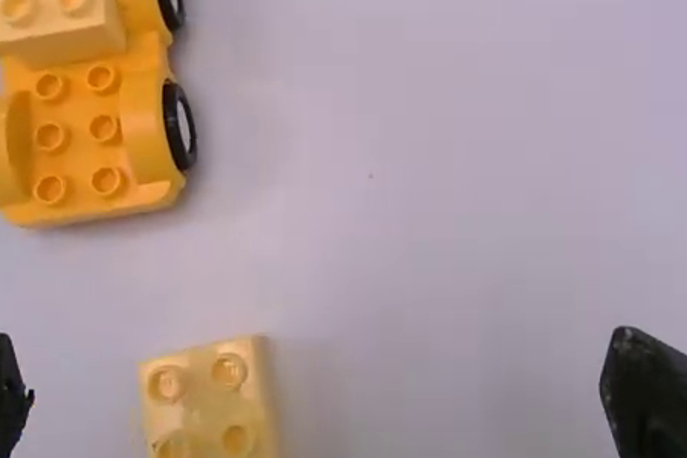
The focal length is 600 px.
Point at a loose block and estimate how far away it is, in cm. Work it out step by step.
Position in the image: (212, 431)
Edge pixels: (146, 436), (279, 418)
Size in the image = sqrt((279 - 146)^2 + (436 - 418)^2) = 134 px
True size ≈ 3.4 cm
Depth = focal length * true size / size in the image = 600 * 3.4 / 134 = 15.2 cm
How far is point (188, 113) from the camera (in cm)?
18.8
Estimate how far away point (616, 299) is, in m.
0.173
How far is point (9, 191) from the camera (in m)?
0.167
